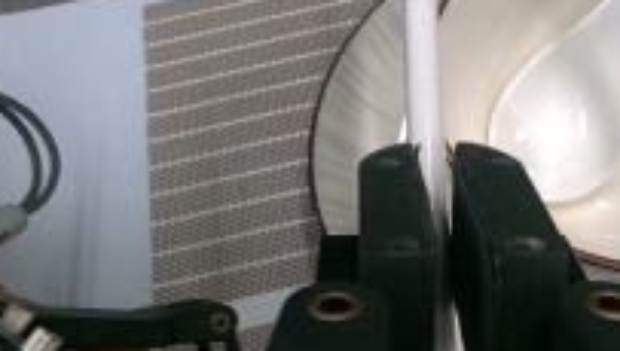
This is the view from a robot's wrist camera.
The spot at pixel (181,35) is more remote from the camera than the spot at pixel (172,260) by 50 millimeters.
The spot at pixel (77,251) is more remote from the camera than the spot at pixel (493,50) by 57 millimeters.
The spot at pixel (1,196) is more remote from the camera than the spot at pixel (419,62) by 175 millimeters.
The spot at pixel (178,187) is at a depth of 272 millimeters.
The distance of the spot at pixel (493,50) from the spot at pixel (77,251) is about 176 millimeters.
